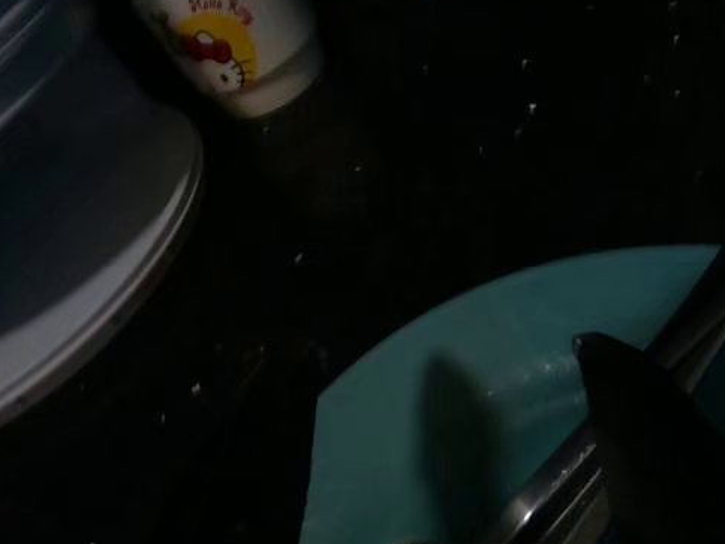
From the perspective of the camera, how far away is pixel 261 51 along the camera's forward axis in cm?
31.3

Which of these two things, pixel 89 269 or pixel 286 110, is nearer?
pixel 89 269

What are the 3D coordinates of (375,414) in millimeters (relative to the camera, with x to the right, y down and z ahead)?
(4, 37, 159)

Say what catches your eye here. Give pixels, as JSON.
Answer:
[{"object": "utensil", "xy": [553, 514]}]

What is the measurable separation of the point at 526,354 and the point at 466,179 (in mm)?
95

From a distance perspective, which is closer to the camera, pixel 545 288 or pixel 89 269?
pixel 545 288

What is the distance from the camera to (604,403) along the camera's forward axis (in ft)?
0.297

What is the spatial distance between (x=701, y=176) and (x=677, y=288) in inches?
2.46

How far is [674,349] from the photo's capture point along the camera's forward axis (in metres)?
0.125

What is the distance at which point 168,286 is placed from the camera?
0.271 m

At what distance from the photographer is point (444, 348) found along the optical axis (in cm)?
16.1

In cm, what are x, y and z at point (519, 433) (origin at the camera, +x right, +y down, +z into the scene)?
(3.8, 3.9, 14.6)

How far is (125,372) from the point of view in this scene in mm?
246

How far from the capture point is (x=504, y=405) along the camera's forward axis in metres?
0.150

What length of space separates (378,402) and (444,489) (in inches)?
1.10

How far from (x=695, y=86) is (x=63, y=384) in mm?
272

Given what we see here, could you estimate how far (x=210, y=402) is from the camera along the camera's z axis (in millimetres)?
214

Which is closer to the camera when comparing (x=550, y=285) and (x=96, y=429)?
(x=550, y=285)
